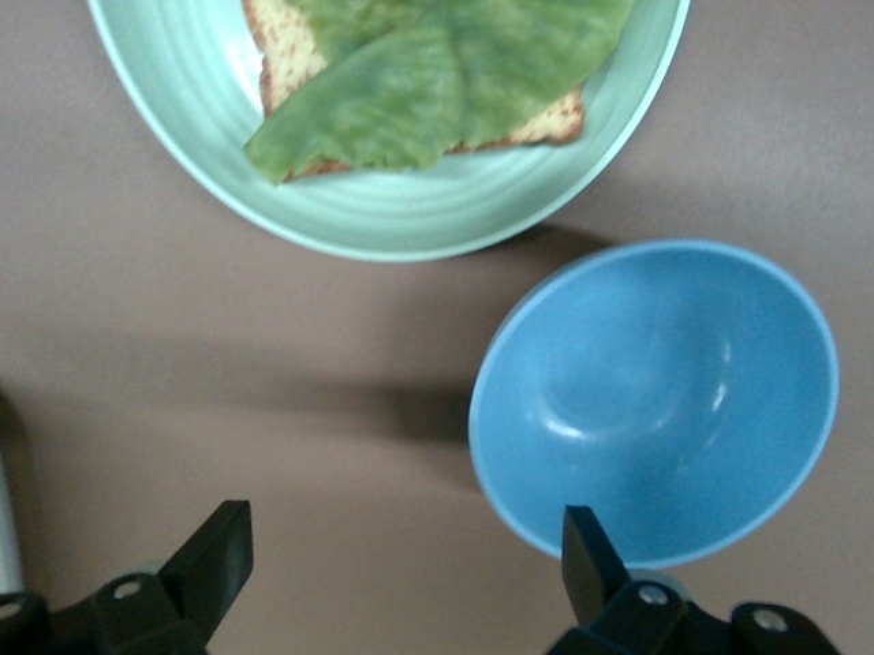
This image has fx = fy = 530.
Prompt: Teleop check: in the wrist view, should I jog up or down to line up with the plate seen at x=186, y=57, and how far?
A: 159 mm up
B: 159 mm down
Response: A

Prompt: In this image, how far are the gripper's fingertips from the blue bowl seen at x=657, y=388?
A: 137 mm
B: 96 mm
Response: A

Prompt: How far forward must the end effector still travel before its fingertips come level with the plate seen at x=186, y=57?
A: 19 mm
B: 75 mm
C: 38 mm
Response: C

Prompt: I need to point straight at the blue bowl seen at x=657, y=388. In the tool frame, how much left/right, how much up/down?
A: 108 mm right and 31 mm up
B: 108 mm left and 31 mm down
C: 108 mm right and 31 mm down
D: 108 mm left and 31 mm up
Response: A

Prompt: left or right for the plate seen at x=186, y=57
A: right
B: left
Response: B

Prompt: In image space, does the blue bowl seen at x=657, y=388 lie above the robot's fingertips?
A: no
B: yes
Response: B

